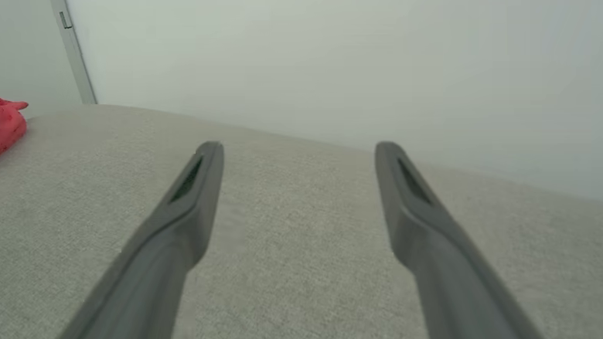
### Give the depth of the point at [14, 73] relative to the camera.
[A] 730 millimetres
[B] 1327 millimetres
A

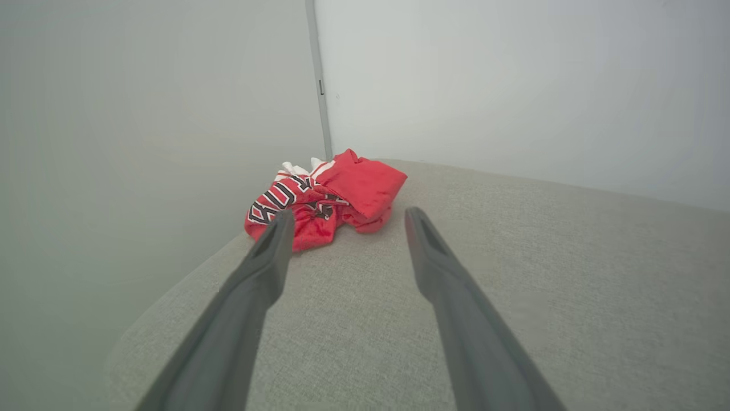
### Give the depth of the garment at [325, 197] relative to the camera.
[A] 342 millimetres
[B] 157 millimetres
A

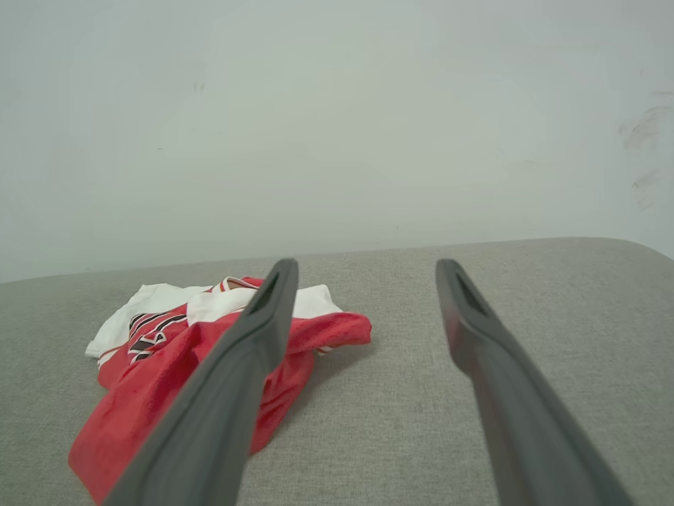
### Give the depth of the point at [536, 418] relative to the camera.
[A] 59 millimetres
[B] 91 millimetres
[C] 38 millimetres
A

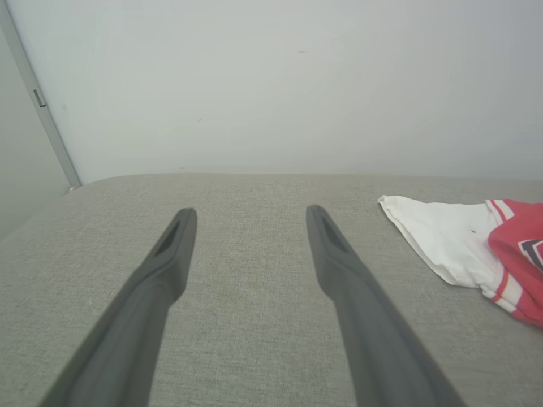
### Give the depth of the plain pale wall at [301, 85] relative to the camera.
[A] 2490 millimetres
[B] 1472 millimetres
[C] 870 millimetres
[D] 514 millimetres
D

